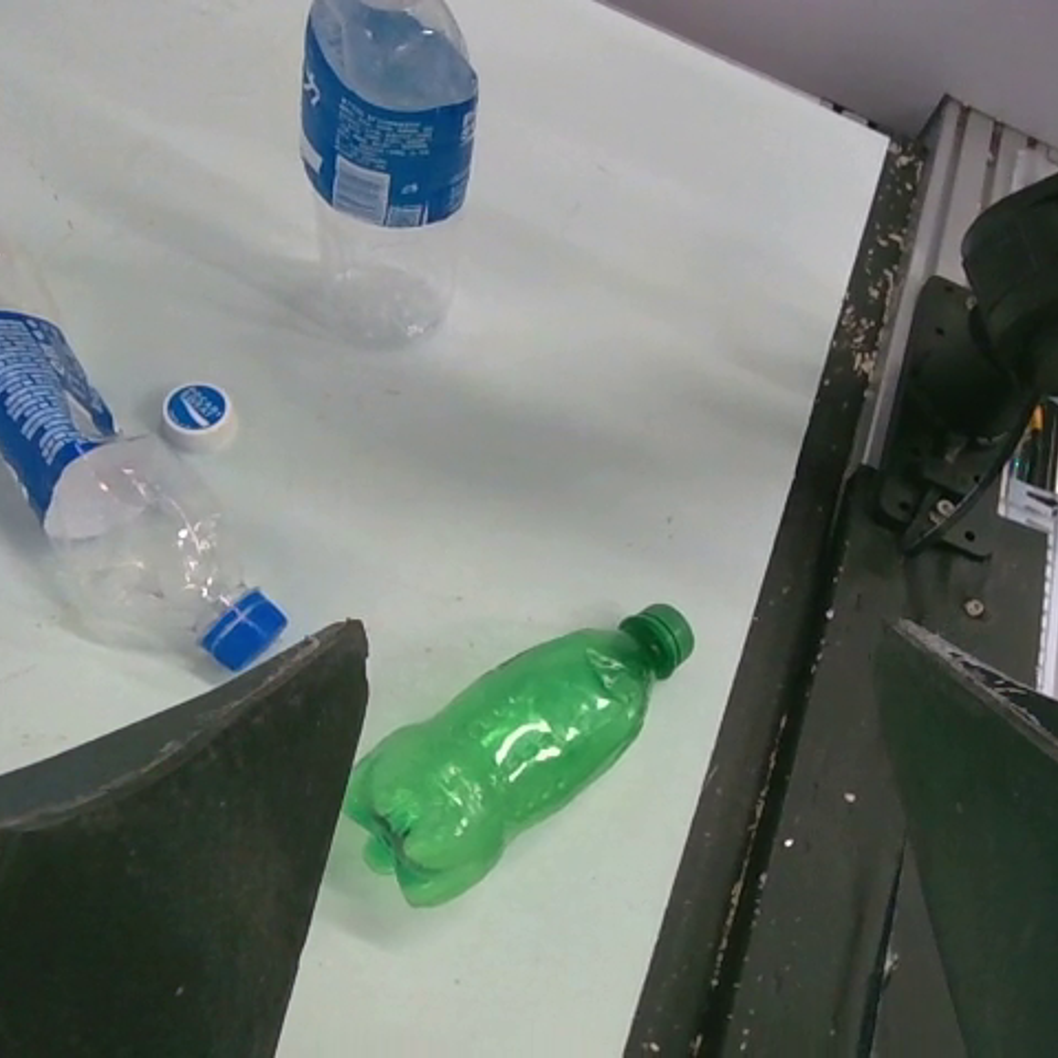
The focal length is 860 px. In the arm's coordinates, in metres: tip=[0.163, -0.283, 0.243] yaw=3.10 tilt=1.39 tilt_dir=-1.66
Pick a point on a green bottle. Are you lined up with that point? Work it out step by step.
Green bottle: pixel (501, 761)
Where the gripper would land if lowered vertically: (506, 830)
Error right in the picture ≈ -0.004 m
Error up in the picture ≈ 0.022 m
Picture right, in the arm's axes = (cos(yaw), sin(yaw)) = (cos(3.10), sin(3.10)) = (-0.999, 0.042)
Picture up, in the arm's axes = (-sin(yaw), cos(yaw)) = (-0.042, -0.999)
Move = error right × picture right + error up × picture up = -0.004 × (-0.999, 0.042) + 0.022 × (-0.042, -0.999) = (0.003, -0.022) m
New position = tip + move = (0.163, -0.283) + (0.003, -0.022) = (0.166, -0.305) m
Length of the move = √(0.003² + (-0.022)²) = 0.022 m
Lined up (within 0.02 m)? 0.022 ≥ 0.02, so no
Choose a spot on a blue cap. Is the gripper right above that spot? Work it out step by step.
Blue cap: pixel (243, 629)
Where the gripper would land if lowered vertically: (506, 830)
Error right in the picture ≈ -0.107 m
Error up in the picture ≈ 0.078 m
Picture right, in the arm's axes = (cos(yaw), sin(yaw)) = (cos(3.10), sin(3.10)) = (-0.999, 0.042)
Picture up, in the arm's axes = (-sin(yaw), cos(yaw)) = (-0.042, -0.999)
Move = error right × picture right + error up × picture up = -0.107 × (-0.999, 0.042) + 0.078 × (-0.042, -0.999) = (0.104, -0.082) m
New position = tip + move = (0.163, -0.283) + (0.104, -0.082) = (0.267, -0.365) m
Length of the move = √(0.104² + (-0.082)²) = 0.132 m
Lined up (within 0.02 m)? 0.132 ≥ 0.02, so no
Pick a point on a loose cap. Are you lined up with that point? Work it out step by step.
Loose cap: pixel (199, 413)
Where the gripper would land if lowered vertically: (506, 830)
Error right in the picture ≈ -0.148 m
Error up in the picture ≈ 0.183 m
Picture right, in the arm's axes = (cos(yaw), sin(yaw)) = (cos(3.10), sin(3.10)) = (-0.999, 0.042)
Picture up, in the arm's axes = (-sin(yaw), cos(yaw)) = (-0.042, -0.999)
Move = error right × picture right + error up × picture up = -0.148 × (-0.999, 0.042) + 0.183 × (-0.042, -0.999) = (0.140, -0.189) m
New position = tip + move = (0.163, -0.283) + (0.140, -0.189) = (0.303, -0.472) m
Length of the move = √(0.140² + (-0.189)²) = 0.235 m
Lined up (within 0.02 m)? 0.235 ≥ 0.02, so no
